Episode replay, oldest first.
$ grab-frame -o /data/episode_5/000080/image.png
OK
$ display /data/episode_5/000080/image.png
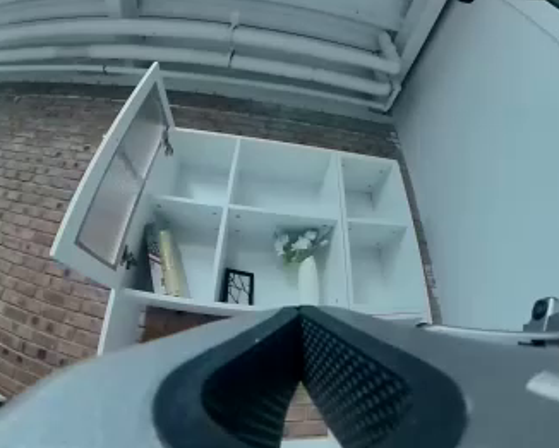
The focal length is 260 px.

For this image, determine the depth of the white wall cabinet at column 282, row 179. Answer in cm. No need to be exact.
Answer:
around 119 cm
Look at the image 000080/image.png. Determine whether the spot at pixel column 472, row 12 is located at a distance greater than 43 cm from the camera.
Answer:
yep
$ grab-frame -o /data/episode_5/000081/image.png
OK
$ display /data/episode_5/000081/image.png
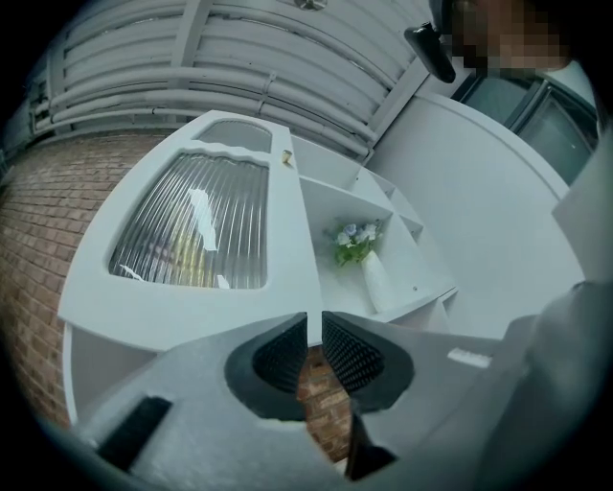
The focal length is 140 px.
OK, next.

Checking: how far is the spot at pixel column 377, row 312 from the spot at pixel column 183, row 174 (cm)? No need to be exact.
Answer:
around 57 cm
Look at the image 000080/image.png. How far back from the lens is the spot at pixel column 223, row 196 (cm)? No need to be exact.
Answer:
around 113 cm
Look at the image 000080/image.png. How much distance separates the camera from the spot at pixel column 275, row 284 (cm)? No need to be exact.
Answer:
around 102 cm
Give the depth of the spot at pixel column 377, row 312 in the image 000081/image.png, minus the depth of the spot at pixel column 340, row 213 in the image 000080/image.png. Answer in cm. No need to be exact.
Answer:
-53 cm
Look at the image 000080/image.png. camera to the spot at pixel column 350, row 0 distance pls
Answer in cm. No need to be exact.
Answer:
around 118 cm
